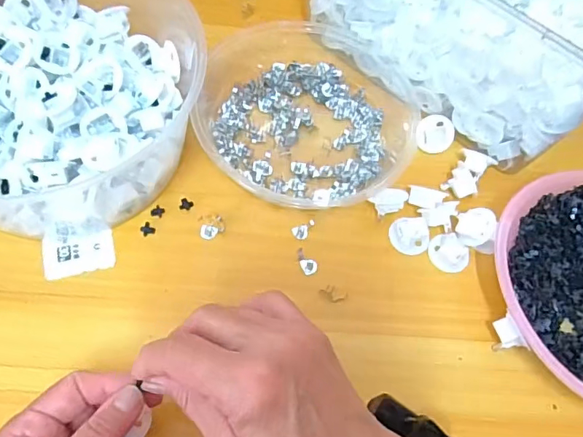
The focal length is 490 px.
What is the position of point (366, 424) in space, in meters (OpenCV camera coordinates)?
(0.035, 0.097, 0.230)

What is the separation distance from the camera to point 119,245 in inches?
14.60

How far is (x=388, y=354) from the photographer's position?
0.36 metres

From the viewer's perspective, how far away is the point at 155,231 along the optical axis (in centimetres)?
38.0

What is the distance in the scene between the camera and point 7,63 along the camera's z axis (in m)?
0.37

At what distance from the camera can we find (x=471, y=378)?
0.36 metres

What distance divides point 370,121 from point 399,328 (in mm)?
189

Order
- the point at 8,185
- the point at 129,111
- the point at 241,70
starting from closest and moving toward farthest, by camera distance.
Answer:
the point at 8,185 → the point at 129,111 → the point at 241,70

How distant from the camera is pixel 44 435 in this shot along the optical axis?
0.799 feet

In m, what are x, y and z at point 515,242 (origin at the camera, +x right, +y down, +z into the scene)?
(0.178, 0.019, 0.388)

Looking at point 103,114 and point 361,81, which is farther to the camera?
point 361,81

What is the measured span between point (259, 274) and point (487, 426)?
0.643ft

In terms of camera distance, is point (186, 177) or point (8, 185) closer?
point (8, 185)

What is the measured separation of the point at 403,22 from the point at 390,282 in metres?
0.23

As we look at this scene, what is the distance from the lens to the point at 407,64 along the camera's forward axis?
0.43 meters

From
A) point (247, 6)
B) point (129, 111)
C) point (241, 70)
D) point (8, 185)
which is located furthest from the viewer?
point (247, 6)

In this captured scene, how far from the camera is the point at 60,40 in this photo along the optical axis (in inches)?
15.01

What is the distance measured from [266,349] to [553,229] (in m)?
0.29

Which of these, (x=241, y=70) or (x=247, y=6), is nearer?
(x=241, y=70)

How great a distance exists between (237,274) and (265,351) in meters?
0.16

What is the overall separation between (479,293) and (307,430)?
230 millimetres

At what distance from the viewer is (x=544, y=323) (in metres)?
0.36

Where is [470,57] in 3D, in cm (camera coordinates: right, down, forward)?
(14.1, -12.8, 38.7)
